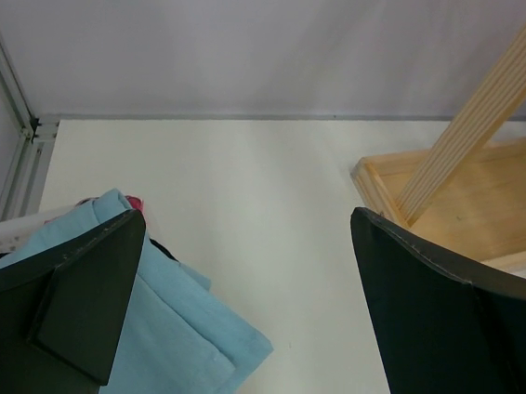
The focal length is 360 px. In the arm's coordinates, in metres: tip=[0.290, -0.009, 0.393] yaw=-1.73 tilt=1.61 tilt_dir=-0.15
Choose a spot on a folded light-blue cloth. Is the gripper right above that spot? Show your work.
Folded light-blue cloth: at (174, 338)
Where the gripper would land: (217, 357)
Gap right in the picture ≈ -0.037 m
Gap up in the picture ≈ 0.012 m
Picture right, in the arm's axes = (cos(yaw), sin(yaw)) = (cos(-1.73), sin(-1.73)) = (-0.159, -0.987)
Picture up, in the arm's axes = (-sin(yaw), cos(yaw)) = (0.987, -0.159)
Move = gap right * picture right + gap up * picture up = -0.037 * (-0.159, -0.987) + 0.012 * (0.987, -0.159) = (0.018, 0.035) m
New position = tip + move = (0.290, -0.009) + (0.018, 0.035) = (0.308, 0.026) m
Length of the move = sqrt(0.018^2 + 0.035^2) = 0.039 m
Lined up (within 0.02 m)? 0.039 >= 0.02, so no
